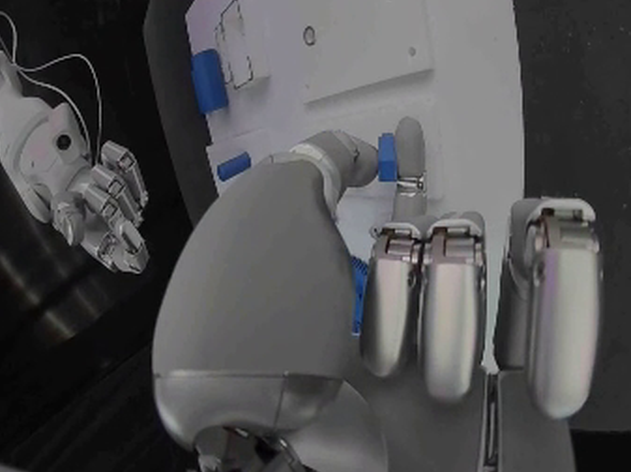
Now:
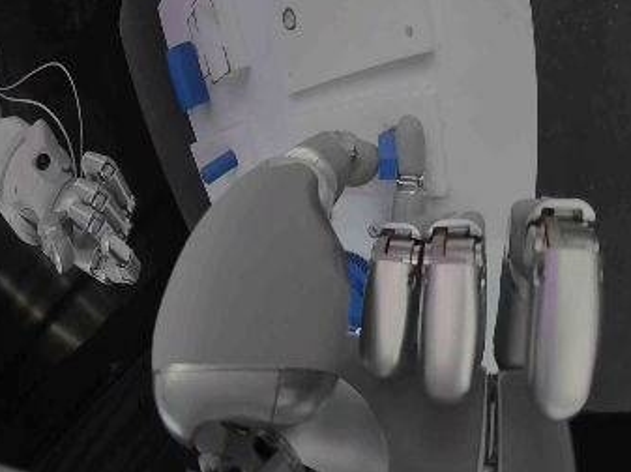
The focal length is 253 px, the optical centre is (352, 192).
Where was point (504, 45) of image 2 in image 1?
[493, 64]
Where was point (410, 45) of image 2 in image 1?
[413, 63]
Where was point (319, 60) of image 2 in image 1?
[333, 74]
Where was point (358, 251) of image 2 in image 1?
[361, 255]
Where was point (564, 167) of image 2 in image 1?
[550, 174]
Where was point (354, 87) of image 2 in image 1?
[364, 99]
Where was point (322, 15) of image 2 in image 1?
[339, 34]
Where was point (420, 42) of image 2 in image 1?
[421, 60]
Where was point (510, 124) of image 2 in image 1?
[499, 134]
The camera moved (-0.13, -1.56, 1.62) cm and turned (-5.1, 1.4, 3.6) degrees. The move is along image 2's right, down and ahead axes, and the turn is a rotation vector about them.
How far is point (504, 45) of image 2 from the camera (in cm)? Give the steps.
Same point in image 1: (493, 64)
Lens distortion: too large to triangulate
Estimated depth ≈ 9.8 cm
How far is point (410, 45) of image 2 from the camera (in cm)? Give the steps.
Same point in image 1: (413, 63)
Lens distortion: too large to triangulate
Estimated depth ≈ 11.7 cm
